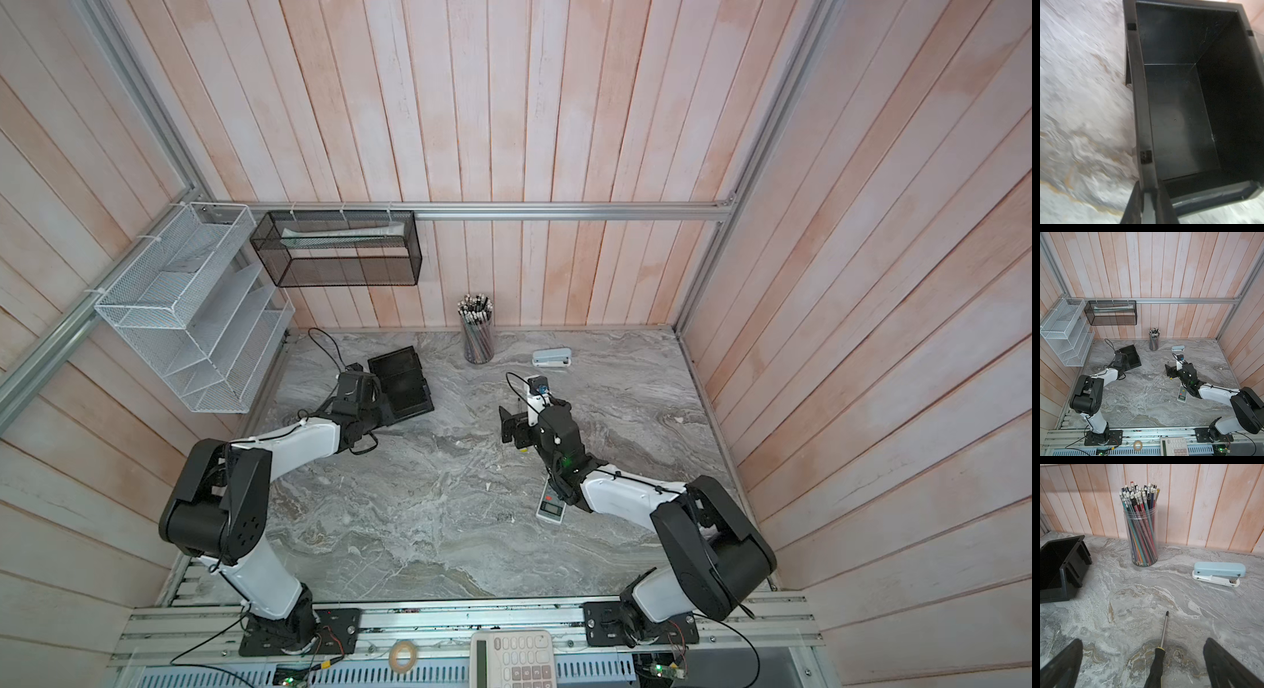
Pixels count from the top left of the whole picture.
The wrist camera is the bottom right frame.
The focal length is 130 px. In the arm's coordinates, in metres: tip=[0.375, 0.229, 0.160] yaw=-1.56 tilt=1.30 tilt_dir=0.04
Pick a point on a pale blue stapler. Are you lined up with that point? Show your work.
Pale blue stapler: pixel (1218, 573)
Where the gripper would land, going straight down: (1150, 680)
Offset right in the picture ≈ 0.169 m
Offset up in the picture ≈ 0.176 m
Picture right, in the arm's axes = (cos(yaw), sin(yaw)) = (cos(-1.56), sin(-1.56)) = (0.011, -1.000)
Picture up, in the arm's axes = (-sin(yaw), cos(yaw)) = (1.000, 0.011)
Move = offset right × picture right + offset up × picture up = 0.169 × (0.011, -1.000) + 0.176 × (1.000, 0.011) = (0.178, -0.167) m
Goal = tip + move = (0.375, 0.229) + (0.178, -0.167) = (0.553, 0.062) m
Distance to move = √(0.178² + (-0.167)²) = 0.244 m
Lined up (within 0.02 m)? 0.244 ≥ 0.02, so no
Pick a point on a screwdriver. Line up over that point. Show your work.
Screwdriver: pixel (1158, 653)
Where the gripper would land, going straight down: (1150, 680)
Offset right in the picture ≈ 0.014 m
Offset up in the picture ≈ 0.035 m
Picture right, in the arm's axes = (cos(yaw), sin(yaw)) = (cos(-1.56), sin(-1.56)) = (0.011, -1.000)
Picture up, in the arm's axes = (-sin(yaw), cos(yaw)) = (1.000, 0.011)
Move = offset right × picture right + offset up × picture up = 0.014 × (0.011, -1.000) + 0.035 × (1.000, 0.011) = (0.035, -0.014) m
Goal = tip + move = (0.375, 0.229) + (0.035, -0.014) = (0.410, 0.215) m
Distance to move = √(0.035² + (-0.014)²) = 0.038 m
Lined up before moving (within 0.02 m)? 0.038 ≥ 0.02, so no
